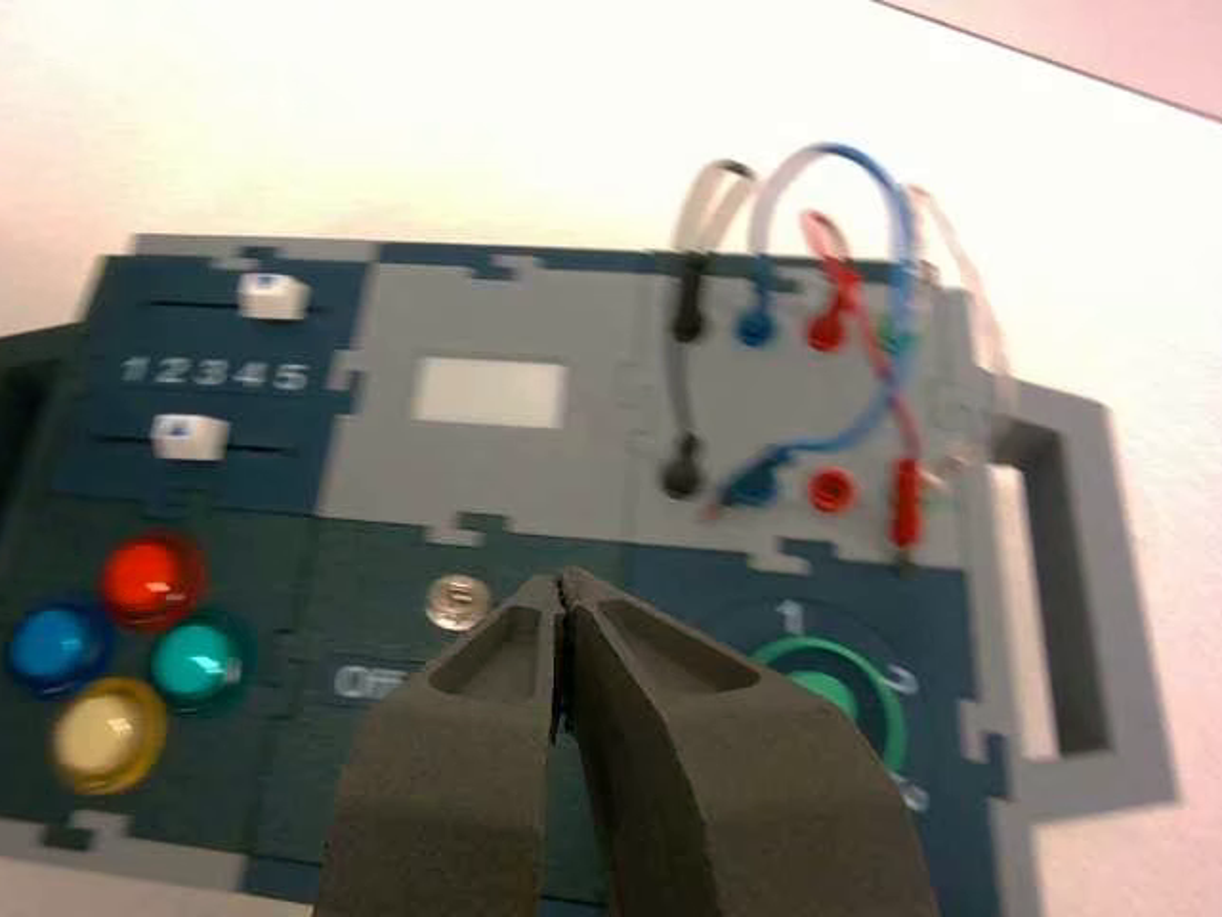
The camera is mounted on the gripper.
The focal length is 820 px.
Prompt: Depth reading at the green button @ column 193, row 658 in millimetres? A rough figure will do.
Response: 240 mm

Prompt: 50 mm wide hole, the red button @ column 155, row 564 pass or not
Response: yep

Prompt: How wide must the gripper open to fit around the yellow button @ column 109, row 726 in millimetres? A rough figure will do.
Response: 31 mm

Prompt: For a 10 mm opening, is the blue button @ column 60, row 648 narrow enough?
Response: nope

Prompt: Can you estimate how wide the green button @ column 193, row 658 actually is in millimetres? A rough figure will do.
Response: 25 mm

